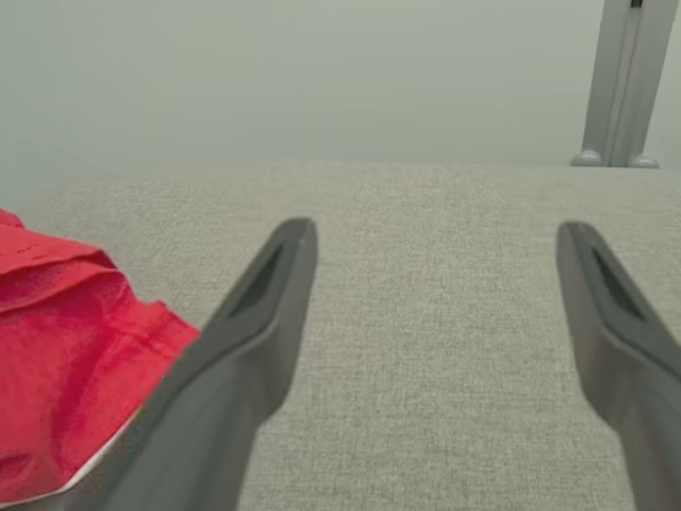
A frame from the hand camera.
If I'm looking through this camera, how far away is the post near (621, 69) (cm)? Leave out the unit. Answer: 66.0
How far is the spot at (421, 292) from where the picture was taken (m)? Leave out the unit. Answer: 0.308
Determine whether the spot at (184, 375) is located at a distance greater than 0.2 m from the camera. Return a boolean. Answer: False
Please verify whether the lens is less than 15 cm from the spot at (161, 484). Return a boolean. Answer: True
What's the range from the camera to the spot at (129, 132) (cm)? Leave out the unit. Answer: 80.2
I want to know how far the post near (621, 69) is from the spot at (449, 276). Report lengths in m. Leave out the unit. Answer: 0.497
